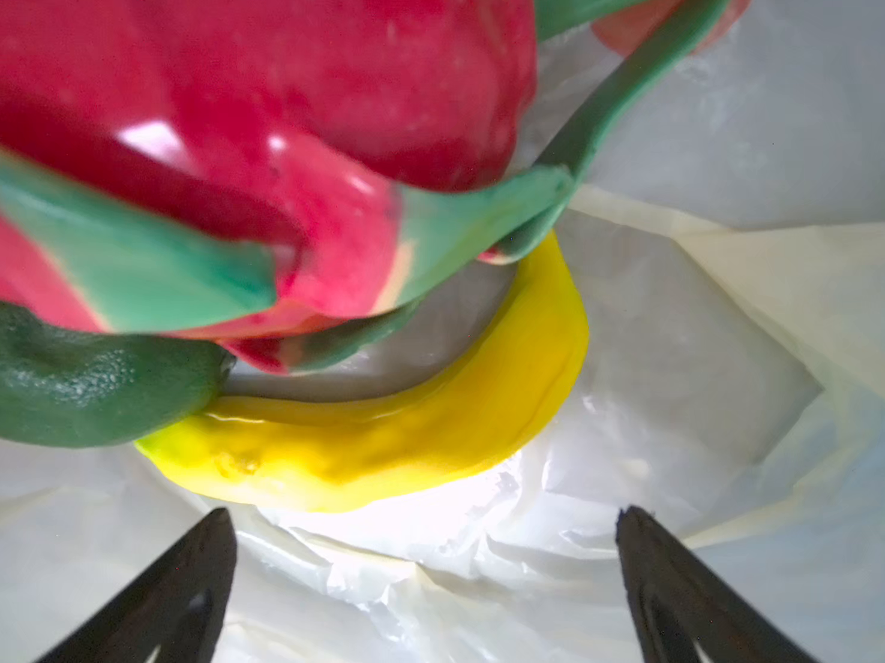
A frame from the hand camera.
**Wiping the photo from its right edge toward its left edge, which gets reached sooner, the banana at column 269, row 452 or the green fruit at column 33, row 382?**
the banana

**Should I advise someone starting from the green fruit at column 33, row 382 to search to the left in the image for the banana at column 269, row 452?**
no

